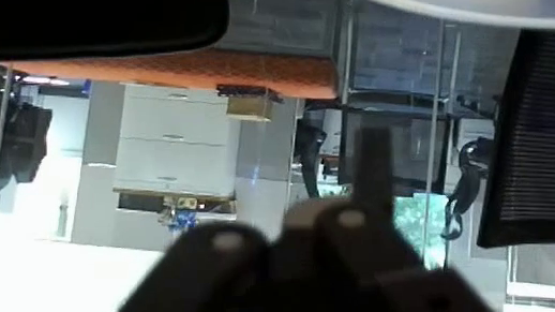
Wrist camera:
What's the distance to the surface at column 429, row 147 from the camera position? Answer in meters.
Depth: 4.553m.
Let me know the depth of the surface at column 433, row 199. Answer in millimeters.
Roughly 4578mm from the viewpoint.
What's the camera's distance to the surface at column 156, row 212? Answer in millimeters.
5428mm from the camera.
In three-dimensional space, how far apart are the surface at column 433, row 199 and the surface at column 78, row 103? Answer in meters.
Close to 2.540m.
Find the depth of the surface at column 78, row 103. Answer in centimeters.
It's 556.4cm away.
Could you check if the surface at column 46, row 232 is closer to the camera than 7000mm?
Yes.
